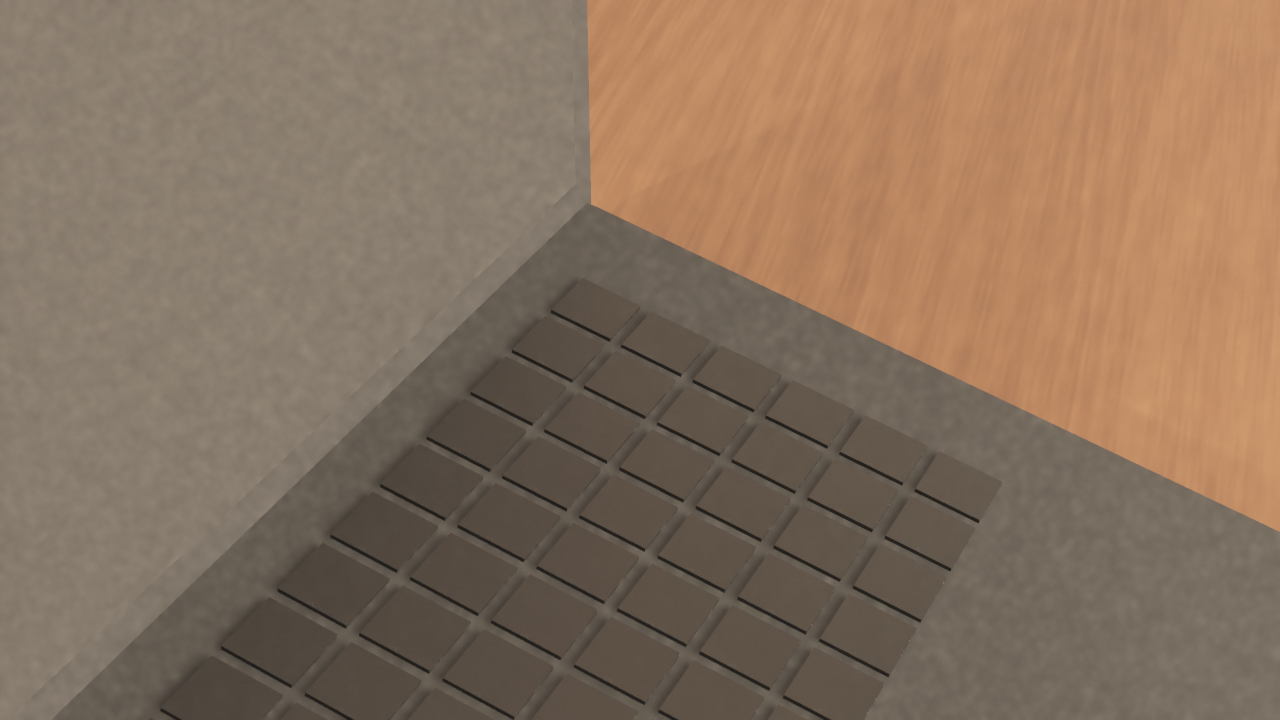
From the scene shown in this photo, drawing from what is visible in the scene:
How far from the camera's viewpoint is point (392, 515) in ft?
1.469

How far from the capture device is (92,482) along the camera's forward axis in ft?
1.261

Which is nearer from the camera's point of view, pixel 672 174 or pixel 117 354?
pixel 117 354

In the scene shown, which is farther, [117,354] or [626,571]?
[626,571]

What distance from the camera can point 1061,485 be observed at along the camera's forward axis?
50.3 centimetres

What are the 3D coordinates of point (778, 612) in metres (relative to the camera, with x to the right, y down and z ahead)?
(0.029, 0.052, 0.450)

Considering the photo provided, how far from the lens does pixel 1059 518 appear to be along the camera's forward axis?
49.3cm

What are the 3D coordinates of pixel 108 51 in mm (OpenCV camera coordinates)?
(-88, -51, 359)

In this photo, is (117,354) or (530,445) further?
(530,445)

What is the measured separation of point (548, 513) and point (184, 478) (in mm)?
82

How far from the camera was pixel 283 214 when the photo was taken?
0.420m

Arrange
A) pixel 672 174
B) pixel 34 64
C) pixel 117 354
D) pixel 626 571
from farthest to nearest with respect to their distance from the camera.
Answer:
pixel 672 174 → pixel 626 571 → pixel 117 354 → pixel 34 64

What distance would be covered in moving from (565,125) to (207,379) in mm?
145

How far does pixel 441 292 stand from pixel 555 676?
10.3 cm

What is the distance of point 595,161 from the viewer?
0.585 metres

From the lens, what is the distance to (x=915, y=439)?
19.85 inches

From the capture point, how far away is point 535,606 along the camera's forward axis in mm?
437

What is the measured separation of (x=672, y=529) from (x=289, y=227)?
0.106 meters

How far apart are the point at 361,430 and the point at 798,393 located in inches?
4.13

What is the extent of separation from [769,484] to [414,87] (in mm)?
117

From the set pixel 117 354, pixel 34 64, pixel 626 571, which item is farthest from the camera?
pixel 626 571

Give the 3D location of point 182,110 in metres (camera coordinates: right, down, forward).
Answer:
(-0.081, -0.044, 0.382)

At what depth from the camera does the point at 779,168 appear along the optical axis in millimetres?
602
